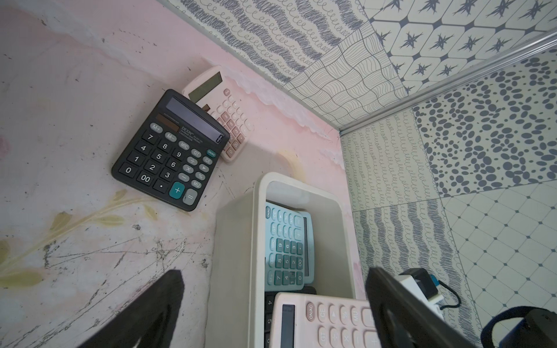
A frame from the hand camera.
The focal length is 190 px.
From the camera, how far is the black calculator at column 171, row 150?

296mm

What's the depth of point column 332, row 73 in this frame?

597mm

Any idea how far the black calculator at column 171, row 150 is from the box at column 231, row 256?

171mm

